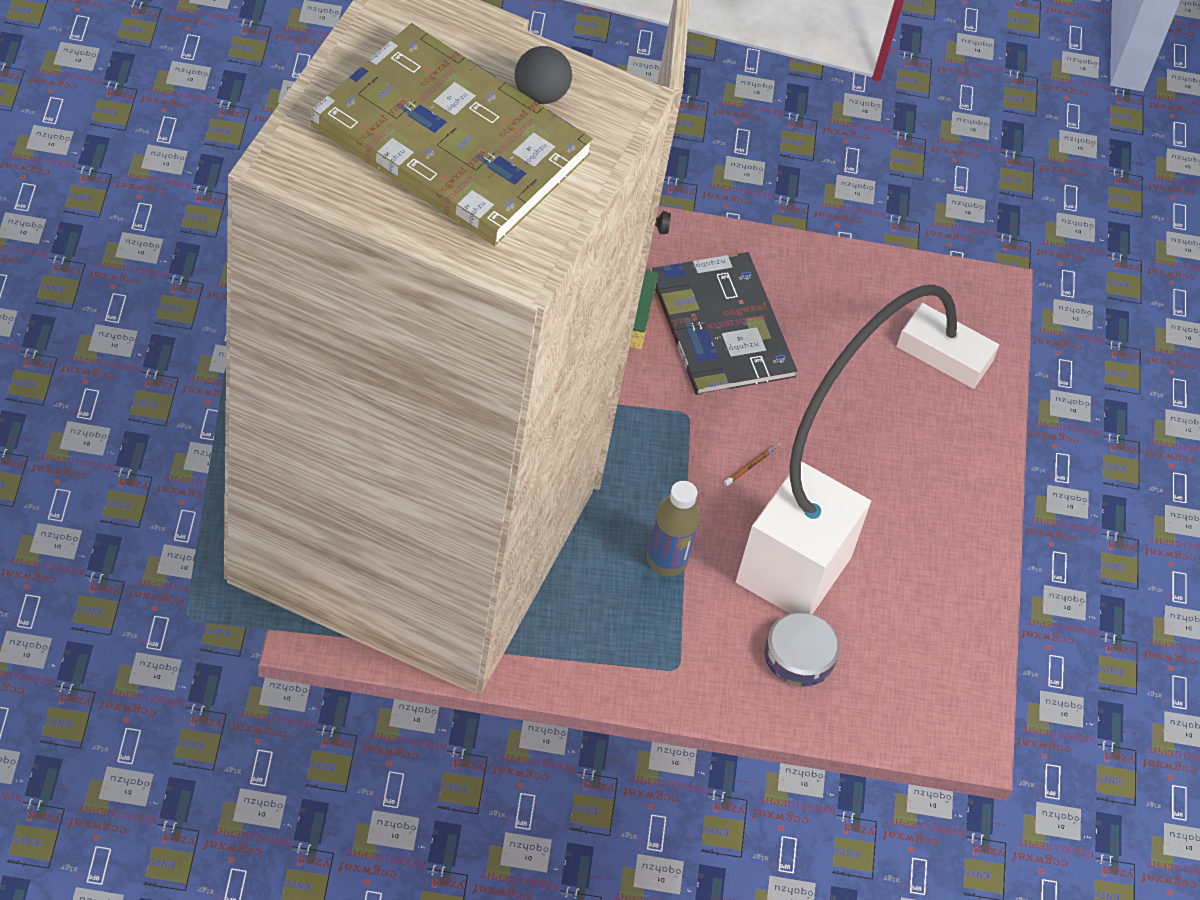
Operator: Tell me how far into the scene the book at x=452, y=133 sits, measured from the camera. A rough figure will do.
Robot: Somewhere near 268 cm.
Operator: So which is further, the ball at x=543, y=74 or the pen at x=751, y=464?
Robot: I'd go with the pen.
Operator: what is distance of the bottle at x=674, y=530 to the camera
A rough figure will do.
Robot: About 322 cm.
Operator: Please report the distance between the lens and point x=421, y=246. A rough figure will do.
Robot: 262 cm, roughly.
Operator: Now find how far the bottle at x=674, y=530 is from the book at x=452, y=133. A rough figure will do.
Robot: 71 cm or so.
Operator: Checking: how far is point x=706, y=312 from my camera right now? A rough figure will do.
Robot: The depth is 352 cm.
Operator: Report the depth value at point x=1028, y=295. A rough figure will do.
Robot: Looks like 362 cm.
